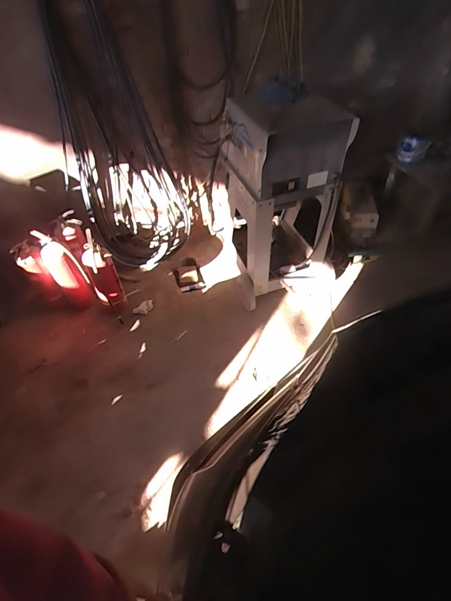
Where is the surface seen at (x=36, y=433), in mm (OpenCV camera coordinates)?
(-926, 649, 1609)

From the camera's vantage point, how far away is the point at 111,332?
5.950 ft

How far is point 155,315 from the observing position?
191.4 cm

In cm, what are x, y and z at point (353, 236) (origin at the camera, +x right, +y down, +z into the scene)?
(82.3, -41.1, 211.1)

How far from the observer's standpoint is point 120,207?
6.815 ft

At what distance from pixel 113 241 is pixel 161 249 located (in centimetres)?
31.7

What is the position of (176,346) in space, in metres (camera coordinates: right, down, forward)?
(-0.260, 0.242, 1.739)

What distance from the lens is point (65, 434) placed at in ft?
4.736

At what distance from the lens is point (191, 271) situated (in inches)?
85.99

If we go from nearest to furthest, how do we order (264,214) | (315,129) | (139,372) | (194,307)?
(315,129), (264,214), (139,372), (194,307)

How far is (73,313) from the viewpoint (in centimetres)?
197.4

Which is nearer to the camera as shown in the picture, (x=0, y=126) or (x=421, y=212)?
(x=0, y=126)

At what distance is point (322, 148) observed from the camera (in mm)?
1302

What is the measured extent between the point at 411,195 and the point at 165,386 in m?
1.856

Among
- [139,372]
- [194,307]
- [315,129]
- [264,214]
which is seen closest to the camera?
[315,129]

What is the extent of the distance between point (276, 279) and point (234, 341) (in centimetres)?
42.7

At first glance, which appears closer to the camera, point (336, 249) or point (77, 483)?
point (77, 483)

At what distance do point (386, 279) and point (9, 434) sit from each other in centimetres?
233.2

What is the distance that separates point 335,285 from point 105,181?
4.895 ft

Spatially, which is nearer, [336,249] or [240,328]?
[240,328]

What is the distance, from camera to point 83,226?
182.5 centimetres

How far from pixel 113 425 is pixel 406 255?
1.980m

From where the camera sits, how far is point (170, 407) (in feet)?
4.816
